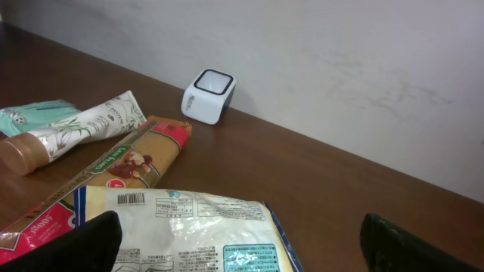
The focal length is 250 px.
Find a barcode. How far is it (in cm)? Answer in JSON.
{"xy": [134, 197], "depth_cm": 25.1}
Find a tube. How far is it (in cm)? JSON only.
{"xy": [31, 149], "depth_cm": 29.3}
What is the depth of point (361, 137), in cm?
58.8
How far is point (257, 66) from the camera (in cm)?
60.2
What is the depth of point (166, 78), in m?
0.699
